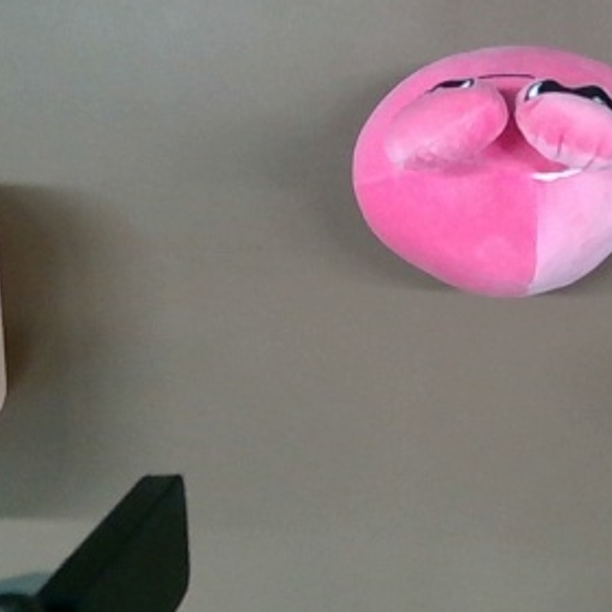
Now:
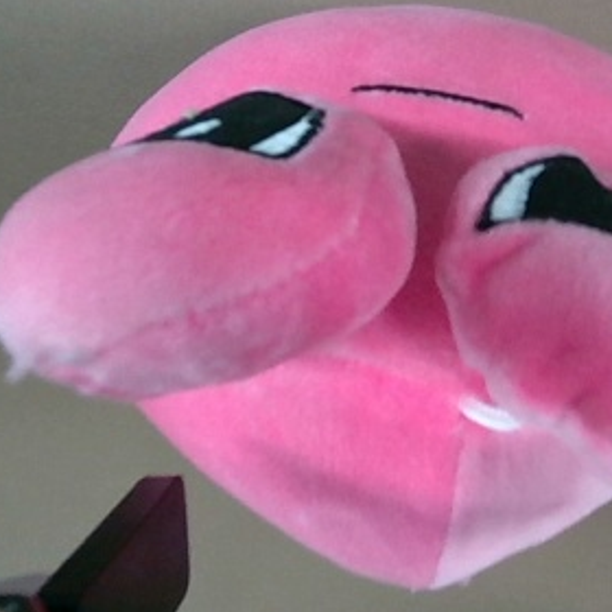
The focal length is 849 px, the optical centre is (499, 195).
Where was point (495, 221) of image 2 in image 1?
[530, 97]
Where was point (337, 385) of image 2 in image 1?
[488, 178]
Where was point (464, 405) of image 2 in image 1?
[534, 175]
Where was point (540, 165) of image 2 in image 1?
[541, 82]
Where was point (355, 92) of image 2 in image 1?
[473, 78]
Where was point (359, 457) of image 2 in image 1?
[499, 209]
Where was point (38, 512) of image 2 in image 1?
[320, 364]
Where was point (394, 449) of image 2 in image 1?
[511, 200]
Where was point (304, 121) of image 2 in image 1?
[467, 80]
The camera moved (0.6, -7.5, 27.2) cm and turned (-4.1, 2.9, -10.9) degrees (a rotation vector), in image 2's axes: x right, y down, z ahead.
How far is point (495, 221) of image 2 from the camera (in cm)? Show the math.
In image 1: (530, 97)
Lens distortion: small
With the camera's turn undone = (530, 97) rotated by (4.1, -2.9, 10.9) degrees = (511, 39)
Parallax in y = 39 − 221 = -182 px
Pixels from centre = 39 − 195 = -156 px
Depth = (focal length × move down − pixels from centre × move ahead) ÷ parallax = (849 × (-7.5) − (-156) × 27.2) ÷ (-182) = (-6367.5 − (-4243.2)) ÷ (-182) = -2124.3 ÷ (-182) = 11.7 cm
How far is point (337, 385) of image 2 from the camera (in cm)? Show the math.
In image 1: (488, 178)
Lens distortion: small
With the camera's turn undone = (488, 178) rotated by (4.1, -2.9, 10.9) degrees = (454, 111)
Parallax in y = 111 − 385 = -274 px
Pixels from centre = 111 − 195 = -84 px
Depth = (focal length × move down − pixels from centre × move ahead) ÷ parallax = (849 × (-7.5) − (-84) × 27.2) ÷ (-274) = (-6367.5 − (-2284.8)) ÷ (-274) = -4082.7 ÷ (-274) = 14.9 cm
